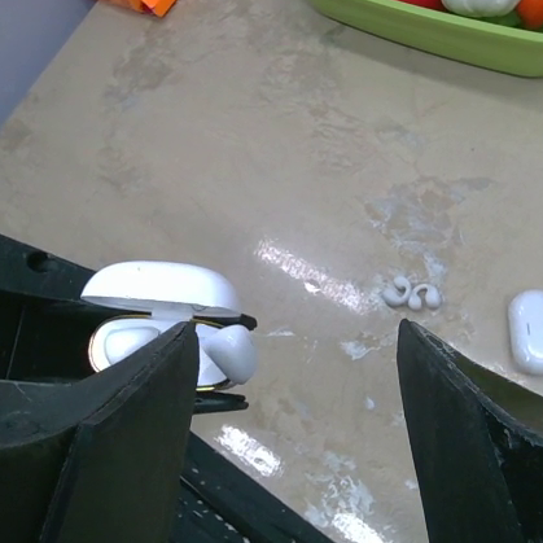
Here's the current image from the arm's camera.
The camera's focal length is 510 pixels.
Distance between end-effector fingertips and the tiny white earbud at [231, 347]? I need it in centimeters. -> about 2.5 centimeters
